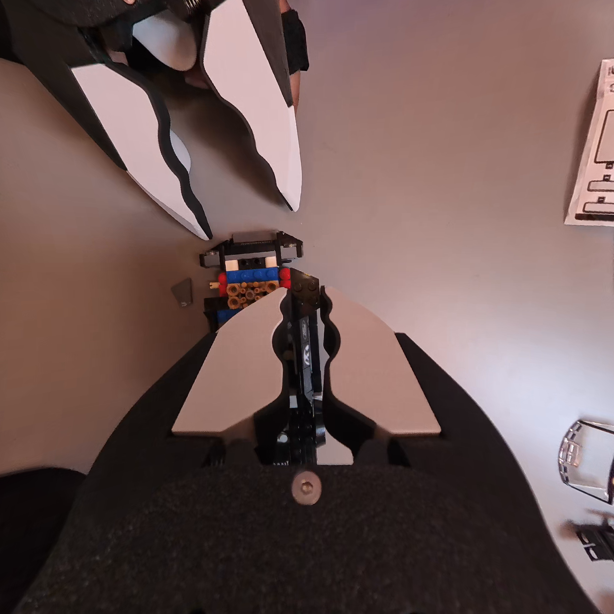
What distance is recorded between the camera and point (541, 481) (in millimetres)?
187

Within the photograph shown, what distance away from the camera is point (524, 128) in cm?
17.3

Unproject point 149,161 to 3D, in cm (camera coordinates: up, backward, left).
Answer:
(7.6, -13.5, 8.3)

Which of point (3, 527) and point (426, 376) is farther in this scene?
point (3, 527)

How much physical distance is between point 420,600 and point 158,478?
0.05 m

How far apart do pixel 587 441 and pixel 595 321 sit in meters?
0.08

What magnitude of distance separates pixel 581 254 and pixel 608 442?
13.0 cm

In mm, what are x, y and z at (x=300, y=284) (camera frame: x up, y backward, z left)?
(12, -142, 4)

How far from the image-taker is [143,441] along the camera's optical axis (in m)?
0.06

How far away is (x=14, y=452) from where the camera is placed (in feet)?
0.65

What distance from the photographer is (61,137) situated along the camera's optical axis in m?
0.18

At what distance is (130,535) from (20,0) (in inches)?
7.01

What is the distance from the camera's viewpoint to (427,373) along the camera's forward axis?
0.259ft

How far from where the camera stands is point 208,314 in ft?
0.54

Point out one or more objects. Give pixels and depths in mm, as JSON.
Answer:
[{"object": "black studded plate", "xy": [307, 294], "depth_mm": 144}]

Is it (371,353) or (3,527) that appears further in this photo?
(3,527)

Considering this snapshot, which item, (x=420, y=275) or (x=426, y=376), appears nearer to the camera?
(x=426, y=376)

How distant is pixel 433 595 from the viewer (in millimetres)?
38
